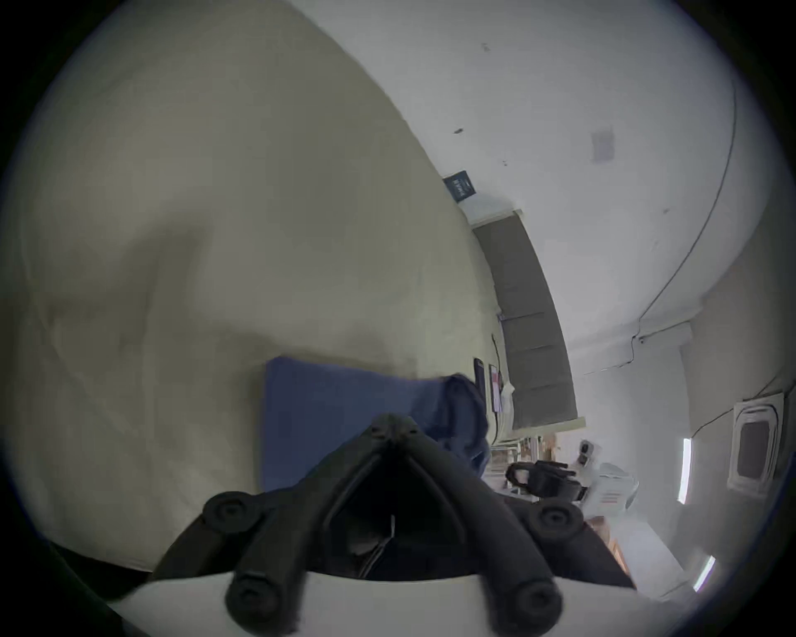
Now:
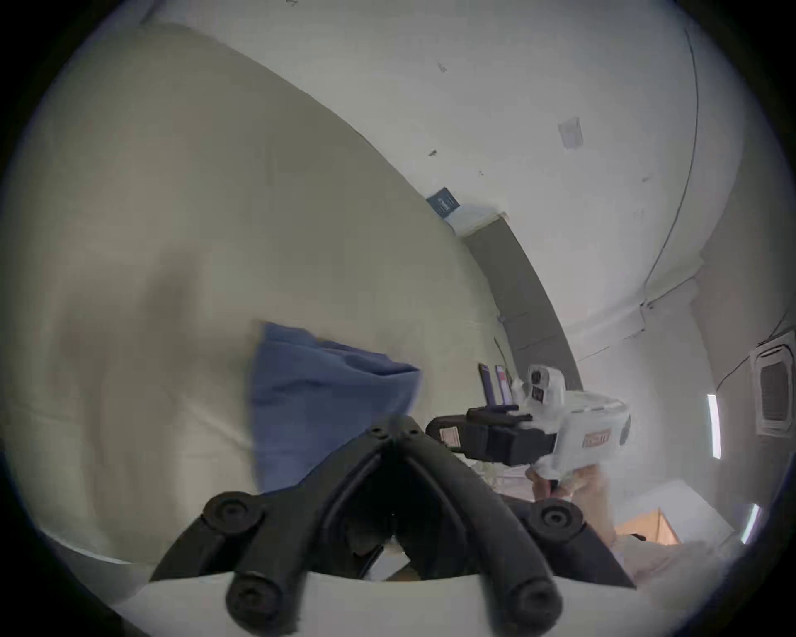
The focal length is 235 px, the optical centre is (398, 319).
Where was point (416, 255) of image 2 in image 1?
[425, 216]
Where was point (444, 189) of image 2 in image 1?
[463, 172]
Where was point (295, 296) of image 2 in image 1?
[250, 180]
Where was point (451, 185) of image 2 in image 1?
[470, 170]
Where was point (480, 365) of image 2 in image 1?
[476, 359]
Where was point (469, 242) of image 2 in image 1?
[479, 233]
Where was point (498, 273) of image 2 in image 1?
[504, 270]
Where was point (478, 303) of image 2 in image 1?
[481, 294]
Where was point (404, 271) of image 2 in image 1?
[410, 224]
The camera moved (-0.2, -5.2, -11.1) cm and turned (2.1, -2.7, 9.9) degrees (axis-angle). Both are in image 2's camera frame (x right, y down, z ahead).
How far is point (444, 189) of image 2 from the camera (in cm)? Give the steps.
In image 1: (463, 172)
Lens distortion: too large to triangulate
Depth by eye ≈ 117.2 cm
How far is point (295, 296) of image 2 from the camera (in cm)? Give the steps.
In image 1: (250, 180)
Lens distortion: too large to triangulate
Depth by eye ≈ 25.2 cm
